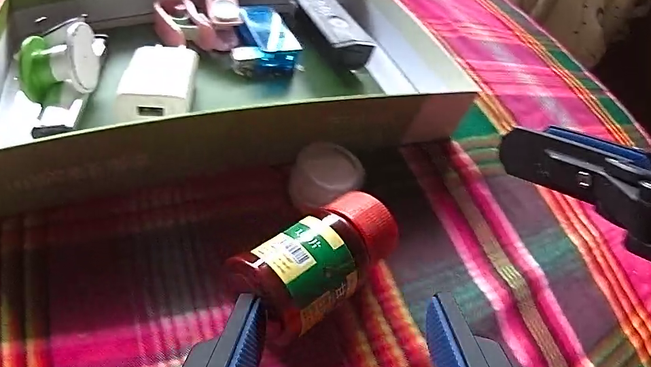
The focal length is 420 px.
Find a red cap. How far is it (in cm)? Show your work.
Position in the image: (357, 207)
Opposite edges: (343, 195), (394, 249)
Size in pixels = sqrt((394 - 343)^2 + (249 - 195)^2) = 74 px
True size: about 2.5 cm
Depth = focal length * true size / size in pixels = 420 * 2.5 / 74 = 14.2 cm
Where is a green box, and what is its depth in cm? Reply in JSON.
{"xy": [281, 124], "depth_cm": 16.2}
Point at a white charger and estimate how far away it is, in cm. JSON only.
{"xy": [157, 81], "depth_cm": 16.6}
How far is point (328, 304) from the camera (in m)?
0.12
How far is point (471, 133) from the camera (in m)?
0.24
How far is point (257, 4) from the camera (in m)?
0.26
